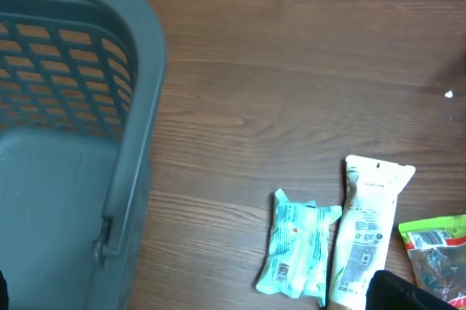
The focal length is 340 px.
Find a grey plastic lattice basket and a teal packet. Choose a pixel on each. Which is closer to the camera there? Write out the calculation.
Grey plastic lattice basket: at (4, 68), depth ≈ 32.1 cm
Teal packet: at (297, 262), depth ≈ 40.1 cm
Compare the depths: 32.1 < 40.1
Closer to the camera: grey plastic lattice basket
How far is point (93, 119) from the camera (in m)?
0.397
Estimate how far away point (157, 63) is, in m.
0.200
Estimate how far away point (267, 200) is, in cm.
45.2
